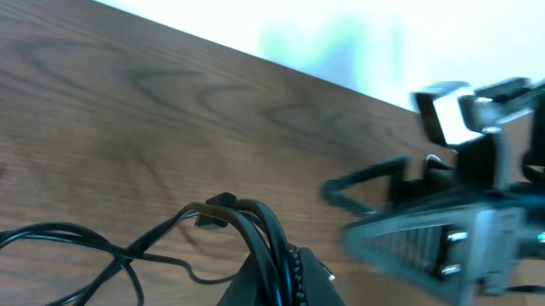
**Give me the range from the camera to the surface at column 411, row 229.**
Around 161 millimeters

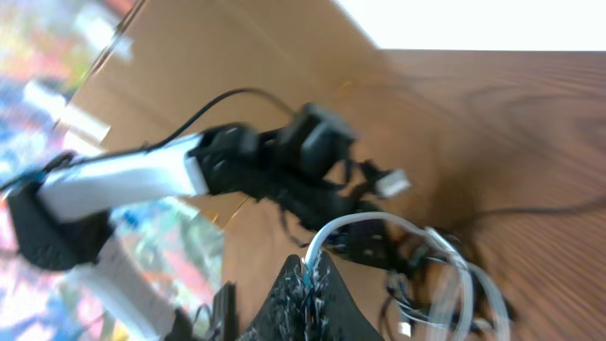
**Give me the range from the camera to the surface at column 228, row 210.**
Around 1108 millimeters

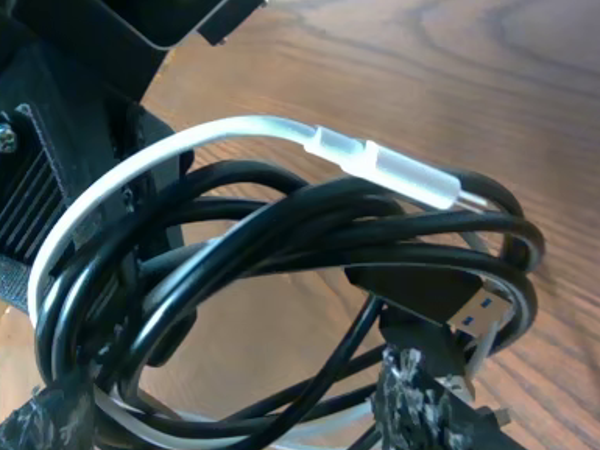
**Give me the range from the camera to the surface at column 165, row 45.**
Around 149 millimeters

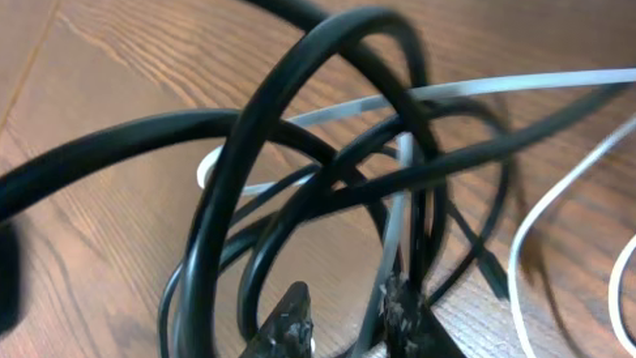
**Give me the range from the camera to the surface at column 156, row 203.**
Around 416 millimeters

